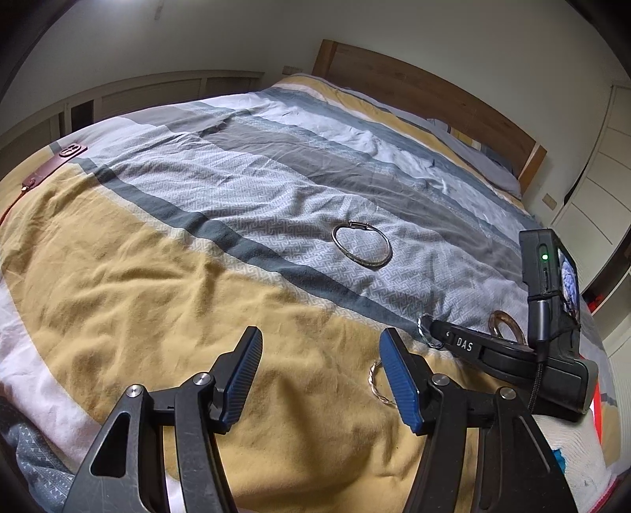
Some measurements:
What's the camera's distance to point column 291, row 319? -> 6.5 inches
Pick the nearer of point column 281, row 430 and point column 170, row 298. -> point column 281, row 430
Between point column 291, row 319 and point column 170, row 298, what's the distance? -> 3.7 inches
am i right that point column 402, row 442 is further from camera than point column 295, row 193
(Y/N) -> N
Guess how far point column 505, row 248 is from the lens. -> 17.5 inches
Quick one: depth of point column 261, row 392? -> 4.8 inches
